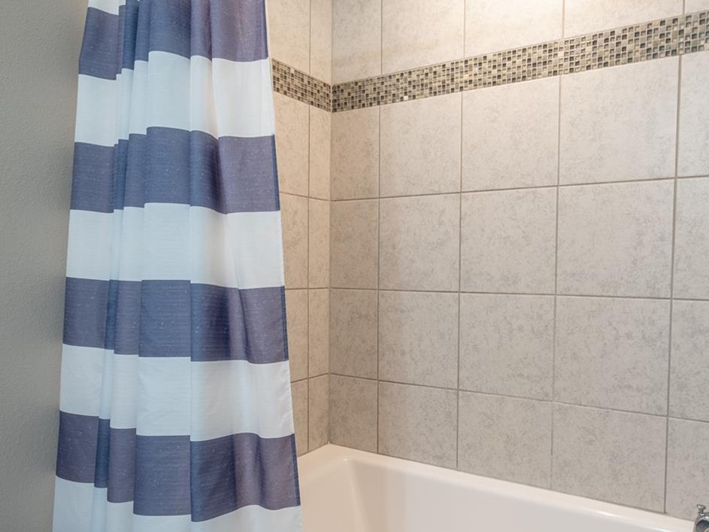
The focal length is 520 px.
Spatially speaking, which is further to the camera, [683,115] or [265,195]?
[683,115]

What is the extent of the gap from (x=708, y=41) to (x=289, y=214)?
4.55 ft

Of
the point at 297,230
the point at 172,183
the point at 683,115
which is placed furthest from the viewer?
the point at 297,230

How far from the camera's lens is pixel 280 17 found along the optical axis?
1885 millimetres

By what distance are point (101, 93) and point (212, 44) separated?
1.12ft

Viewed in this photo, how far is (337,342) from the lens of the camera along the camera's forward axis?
2.08 meters

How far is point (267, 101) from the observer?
118 cm

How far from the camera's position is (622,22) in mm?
1468

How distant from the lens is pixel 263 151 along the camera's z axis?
3.80 ft

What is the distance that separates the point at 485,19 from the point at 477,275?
0.85m

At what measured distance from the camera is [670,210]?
1.38 metres

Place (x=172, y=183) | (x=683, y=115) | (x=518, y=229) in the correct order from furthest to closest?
(x=518, y=229) > (x=683, y=115) > (x=172, y=183)

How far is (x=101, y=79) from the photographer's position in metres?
1.33

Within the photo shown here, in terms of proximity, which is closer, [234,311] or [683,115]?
[234,311]

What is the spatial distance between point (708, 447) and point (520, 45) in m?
1.34

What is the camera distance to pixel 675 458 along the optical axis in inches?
54.0

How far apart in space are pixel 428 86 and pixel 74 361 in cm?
136

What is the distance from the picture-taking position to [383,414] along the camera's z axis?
1954 millimetres

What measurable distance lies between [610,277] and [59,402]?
1.50 meters

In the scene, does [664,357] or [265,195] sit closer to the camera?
[265,195]

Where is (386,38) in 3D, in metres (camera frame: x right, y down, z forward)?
(0.13, -0.84, 1.95)

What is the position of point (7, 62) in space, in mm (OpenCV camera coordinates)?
(-736, -437, 1239)

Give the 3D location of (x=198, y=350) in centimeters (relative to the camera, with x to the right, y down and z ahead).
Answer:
(-31, 18, 111)
